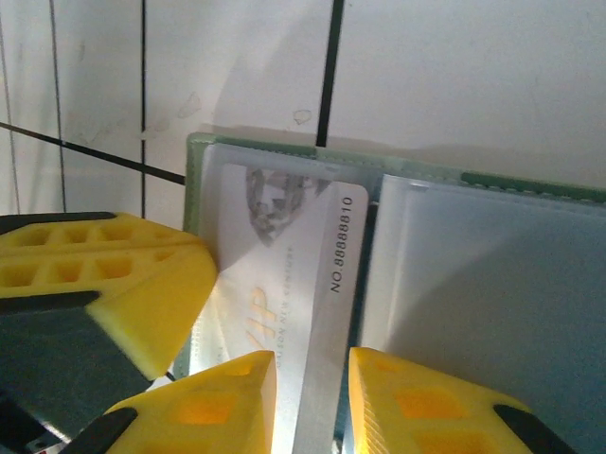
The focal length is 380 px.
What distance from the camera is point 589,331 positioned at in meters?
0.068

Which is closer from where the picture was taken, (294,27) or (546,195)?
(546,195)

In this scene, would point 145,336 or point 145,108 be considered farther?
point 145,108

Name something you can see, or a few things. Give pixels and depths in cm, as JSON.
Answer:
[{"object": "white numbered credit card", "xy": [294, 255], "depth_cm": 10.5}]

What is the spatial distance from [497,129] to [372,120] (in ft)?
0.099

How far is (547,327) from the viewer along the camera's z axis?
72 mm

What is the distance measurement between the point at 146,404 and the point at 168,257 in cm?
5.5

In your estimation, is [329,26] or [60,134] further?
[60,134]

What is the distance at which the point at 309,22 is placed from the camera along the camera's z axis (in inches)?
4.14

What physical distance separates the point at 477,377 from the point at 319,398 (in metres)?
0.045

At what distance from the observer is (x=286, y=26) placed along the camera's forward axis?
0.110 m

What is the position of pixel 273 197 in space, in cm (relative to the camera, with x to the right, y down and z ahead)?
(-0.9, -1.0, 10.8)

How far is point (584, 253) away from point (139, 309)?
0.103 meters

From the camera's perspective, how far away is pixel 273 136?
0.120m

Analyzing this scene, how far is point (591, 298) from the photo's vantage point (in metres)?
0.068

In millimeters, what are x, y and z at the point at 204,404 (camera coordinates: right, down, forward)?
(-18, 33, 70)

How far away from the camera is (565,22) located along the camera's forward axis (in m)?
0.070

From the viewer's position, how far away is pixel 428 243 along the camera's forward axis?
83 millimetres
